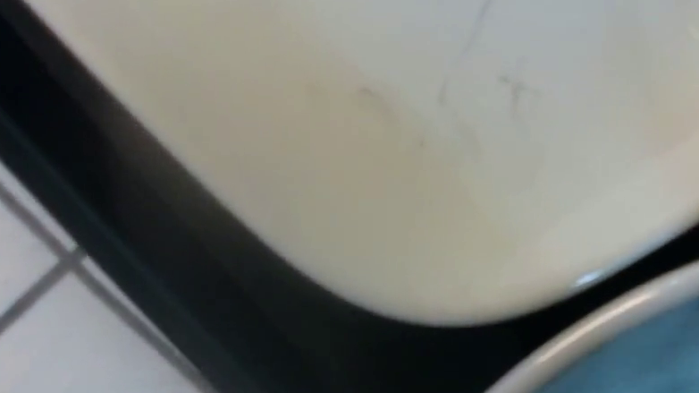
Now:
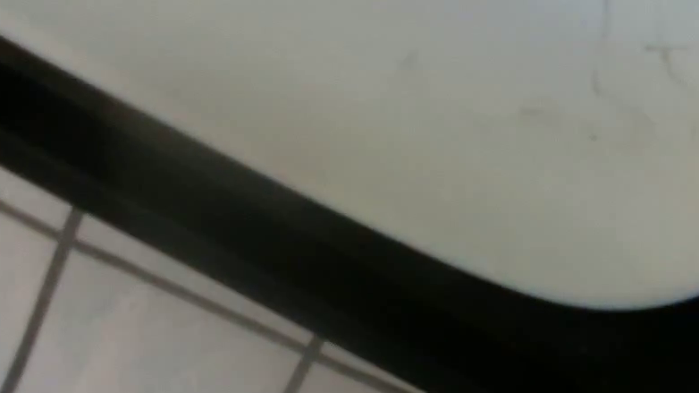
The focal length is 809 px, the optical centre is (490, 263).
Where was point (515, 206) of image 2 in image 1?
[321, 178]
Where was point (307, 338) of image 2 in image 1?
[70, 245]
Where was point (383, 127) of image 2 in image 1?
[218, 52]
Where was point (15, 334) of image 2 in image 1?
out of view
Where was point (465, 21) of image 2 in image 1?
out of view
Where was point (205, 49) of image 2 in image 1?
out of view
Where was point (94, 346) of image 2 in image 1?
out of view
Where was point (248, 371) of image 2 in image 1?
out of view
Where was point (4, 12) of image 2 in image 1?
out of view
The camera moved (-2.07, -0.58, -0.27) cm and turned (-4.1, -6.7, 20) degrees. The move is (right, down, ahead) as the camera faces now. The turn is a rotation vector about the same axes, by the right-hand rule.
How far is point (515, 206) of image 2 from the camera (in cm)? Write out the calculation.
Same point in image 1: (321, 178)
Lens distortion: small
With the camera's turn undone = (321, 178) rotated by (4.1, 6.7, -20) degrees = (387, 169)
Shift in x = 387 - 515 = -128 px
Pixels from centre = 387 - 490 = -103 px
Depth = (focal length * move right - pixels from centre * move ahead) / shift = (809 * (-2.07) - (-103) * (-0.27)) / (-128) = (-1674.63 - 27.81) / (-128) = -1702.44 / (-128) = 13.3 cm
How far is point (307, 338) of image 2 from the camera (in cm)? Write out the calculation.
Same point in image 1: (70, 245)
Lens distortion: small
With the camera's turn undone = (70, 245) rotated by (4.1, 6.7, -20) degrees = (191, 312)
Shift in x = 191 - 307 = -116 px
Pixels from centre = 191 - 490 = -299 px
Depth = (focal length * move right - pixels from centre * move ahead) / shift = (809 * (-2.07) - (-299) * (-0.27)) / (-116) = (-1674.63 - 80.73) / (-116) = -1755.36 / (-116) = 15.1 cm
